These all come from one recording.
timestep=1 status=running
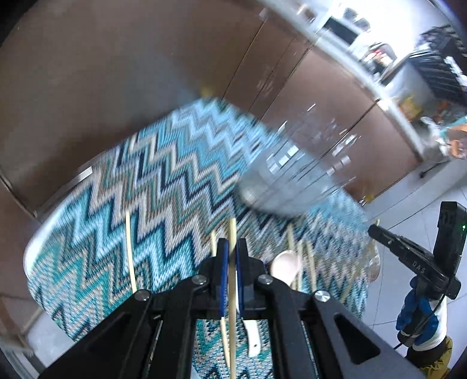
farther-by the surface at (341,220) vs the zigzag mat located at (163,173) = 13.0 cm.
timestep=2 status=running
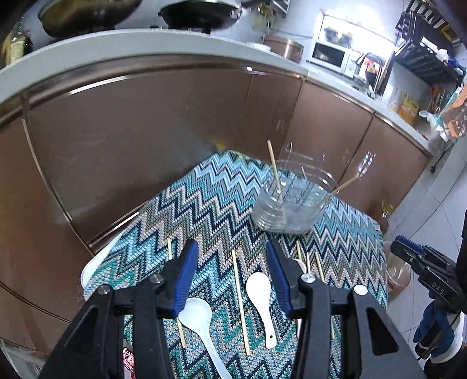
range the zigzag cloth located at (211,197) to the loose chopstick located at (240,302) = 24.5 cm.
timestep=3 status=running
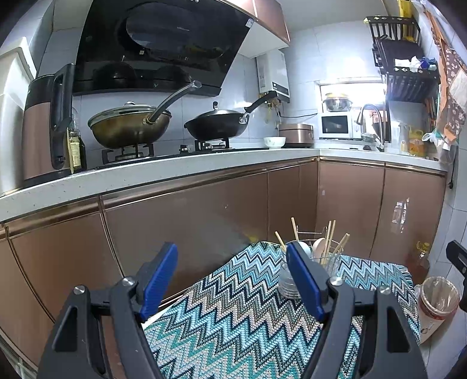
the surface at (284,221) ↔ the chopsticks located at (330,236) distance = 45.2 cm.
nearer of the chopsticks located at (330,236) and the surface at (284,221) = The chopsticks located at (330,236).
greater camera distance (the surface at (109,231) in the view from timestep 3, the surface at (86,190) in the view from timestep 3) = The surface at (109,231) in the view from timestep 3.
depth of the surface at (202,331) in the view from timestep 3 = 30.0 cm.
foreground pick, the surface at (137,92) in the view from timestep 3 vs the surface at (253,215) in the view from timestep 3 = The surface at (253,215) in the view from timestep 3.
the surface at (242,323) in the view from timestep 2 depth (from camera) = 23.2 cm.
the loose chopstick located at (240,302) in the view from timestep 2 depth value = 25.9 cm.
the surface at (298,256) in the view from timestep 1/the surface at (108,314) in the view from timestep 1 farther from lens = The surface at (298,256) in the view from timestep 1.
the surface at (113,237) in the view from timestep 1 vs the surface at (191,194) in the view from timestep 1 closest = The surface at (113,237) in the view from timestep 1.
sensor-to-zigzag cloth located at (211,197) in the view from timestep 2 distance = 42.8 cm.
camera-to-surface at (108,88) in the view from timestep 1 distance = 19.2 cm.
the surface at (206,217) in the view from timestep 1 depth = 26.8 cm.
